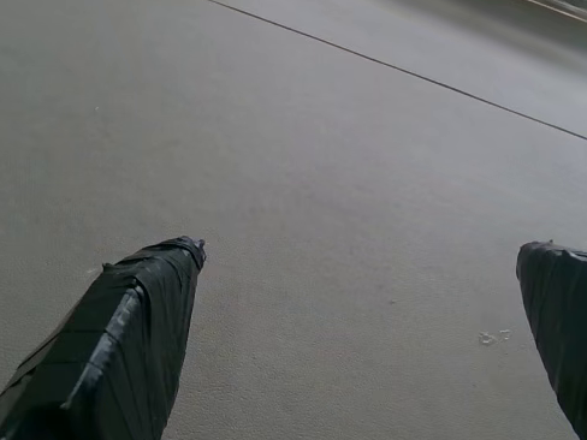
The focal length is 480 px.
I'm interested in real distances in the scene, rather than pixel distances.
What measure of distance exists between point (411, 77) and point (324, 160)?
0.123m

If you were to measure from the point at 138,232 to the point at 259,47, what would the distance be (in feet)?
0.509

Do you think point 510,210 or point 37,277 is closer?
point 37,277

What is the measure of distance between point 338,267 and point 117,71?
0.140 meters

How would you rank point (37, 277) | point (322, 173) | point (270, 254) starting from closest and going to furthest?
point (37, 277) → point (270, 254) → point (322, 173)

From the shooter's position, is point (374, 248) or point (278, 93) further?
point (278, 93)

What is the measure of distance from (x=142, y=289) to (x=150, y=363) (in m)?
0.012

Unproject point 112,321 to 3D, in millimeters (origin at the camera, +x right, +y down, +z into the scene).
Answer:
(-24, 14, 64)

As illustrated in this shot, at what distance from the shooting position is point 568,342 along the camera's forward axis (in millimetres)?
79

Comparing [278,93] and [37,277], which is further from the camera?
[278,93]

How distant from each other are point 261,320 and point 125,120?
10.7 centimetres

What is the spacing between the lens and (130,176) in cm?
18.4

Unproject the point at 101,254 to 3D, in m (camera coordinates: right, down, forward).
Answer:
(-0.063, 0.011, 0.158)

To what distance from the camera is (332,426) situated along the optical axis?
14.0cm

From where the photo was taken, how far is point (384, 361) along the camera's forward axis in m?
0.160

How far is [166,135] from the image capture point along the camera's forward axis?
0.206 m

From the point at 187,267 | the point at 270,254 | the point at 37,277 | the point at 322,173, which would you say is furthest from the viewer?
the point at 322,173

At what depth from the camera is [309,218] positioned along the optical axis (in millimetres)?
196

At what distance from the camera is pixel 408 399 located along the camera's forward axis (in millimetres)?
152

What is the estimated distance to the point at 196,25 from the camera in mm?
274

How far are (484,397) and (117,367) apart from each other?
13.7 centimetres

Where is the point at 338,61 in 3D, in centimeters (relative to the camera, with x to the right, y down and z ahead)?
(2.8, -9.8, 29.3)

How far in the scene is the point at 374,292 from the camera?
0.179m
